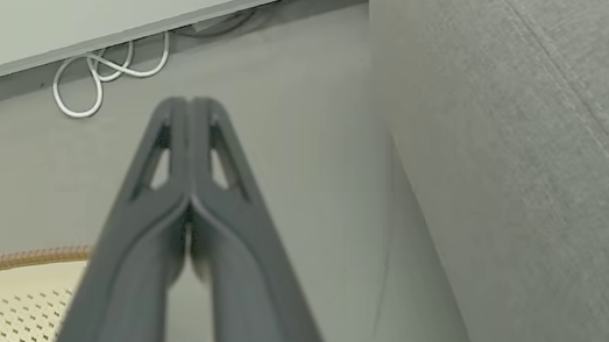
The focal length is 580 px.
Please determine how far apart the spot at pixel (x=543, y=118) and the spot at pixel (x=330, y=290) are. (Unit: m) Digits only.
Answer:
0.362
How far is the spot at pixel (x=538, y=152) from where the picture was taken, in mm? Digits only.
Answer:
280
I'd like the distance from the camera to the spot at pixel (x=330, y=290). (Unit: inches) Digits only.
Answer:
23.7
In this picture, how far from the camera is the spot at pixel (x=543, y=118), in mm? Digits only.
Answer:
279
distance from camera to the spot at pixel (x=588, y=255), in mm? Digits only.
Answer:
253
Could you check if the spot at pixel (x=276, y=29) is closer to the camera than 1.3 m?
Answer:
Yes.
